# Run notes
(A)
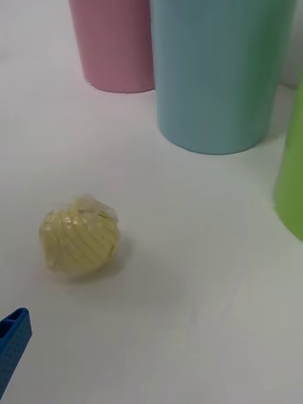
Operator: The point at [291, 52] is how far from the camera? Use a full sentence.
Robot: In this image, the depth of the point at [291, 52] is roughly 544 mm.
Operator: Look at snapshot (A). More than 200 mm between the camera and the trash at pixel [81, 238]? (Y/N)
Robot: Y
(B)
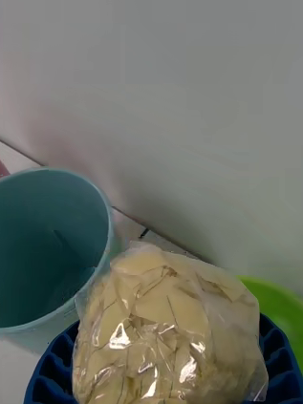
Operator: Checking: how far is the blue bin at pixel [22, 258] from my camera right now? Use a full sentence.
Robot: The blue bin at pixel [22, 258] has a depth from the camera of 462 mm.
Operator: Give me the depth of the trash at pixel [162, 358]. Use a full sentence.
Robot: The camera is separated from the trash at pixel [162, 358] by 93 mm.
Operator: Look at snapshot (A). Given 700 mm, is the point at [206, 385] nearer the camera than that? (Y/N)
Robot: Y
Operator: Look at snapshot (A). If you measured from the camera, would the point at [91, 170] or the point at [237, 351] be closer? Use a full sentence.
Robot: Of the point at [91, 170] and the point at [237, 351], the shallower in depth is the point at [237, 351].
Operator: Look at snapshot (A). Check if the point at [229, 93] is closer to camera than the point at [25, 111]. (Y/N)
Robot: Y
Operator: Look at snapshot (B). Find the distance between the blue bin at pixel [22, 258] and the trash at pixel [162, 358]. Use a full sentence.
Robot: The Euclidean distance from the blue bin at pixel [22, 258] to the trash at pixel [162, 358] measures 403 mm.
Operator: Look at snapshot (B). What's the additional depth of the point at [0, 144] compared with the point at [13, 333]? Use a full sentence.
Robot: Along the optical axis, the point at [0, 144] is offset behind the point at [13, 333] by 451 mm.
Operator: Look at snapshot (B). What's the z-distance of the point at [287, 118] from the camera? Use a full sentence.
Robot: The camera sees the point at [287, 118] at a depth of 280 mm.
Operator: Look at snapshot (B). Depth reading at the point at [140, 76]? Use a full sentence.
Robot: The estimated depth of the point at [140, 76] from the camera is 355 mm.
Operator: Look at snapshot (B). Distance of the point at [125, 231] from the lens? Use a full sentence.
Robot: The camera sees the point at [125, 231] at a depth of 601 mm.
